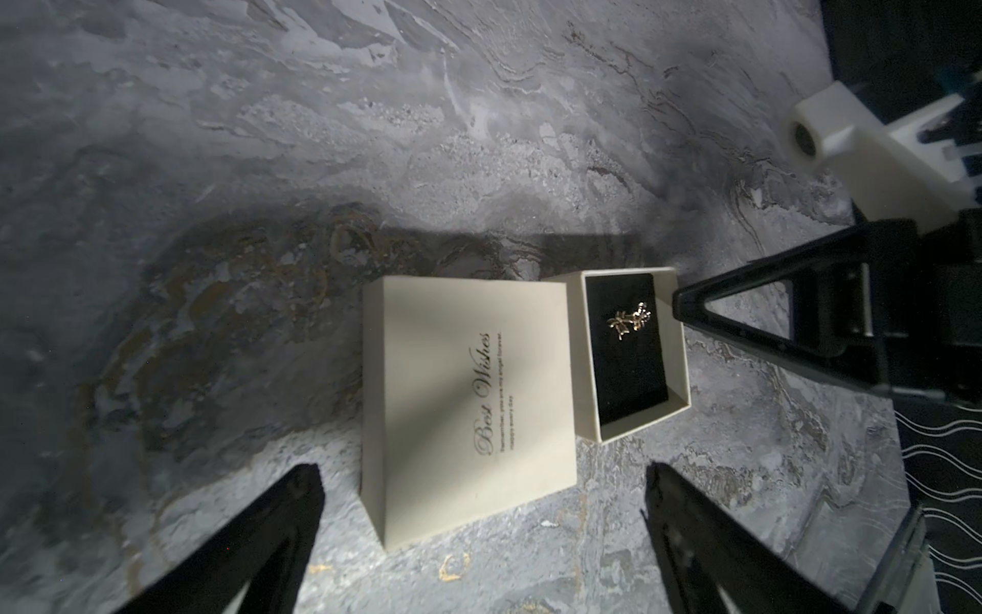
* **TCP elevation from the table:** 0.058 m
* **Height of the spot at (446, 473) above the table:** 0.035 m
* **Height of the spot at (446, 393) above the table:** 0.035 m
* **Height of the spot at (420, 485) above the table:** 0.036 m
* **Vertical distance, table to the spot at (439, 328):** 0.035 m
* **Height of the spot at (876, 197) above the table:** 0.097 m
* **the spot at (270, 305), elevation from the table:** 0.000 m
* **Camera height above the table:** 0.146 m
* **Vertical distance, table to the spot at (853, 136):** 0.093 m
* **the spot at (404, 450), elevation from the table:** 0.036 m
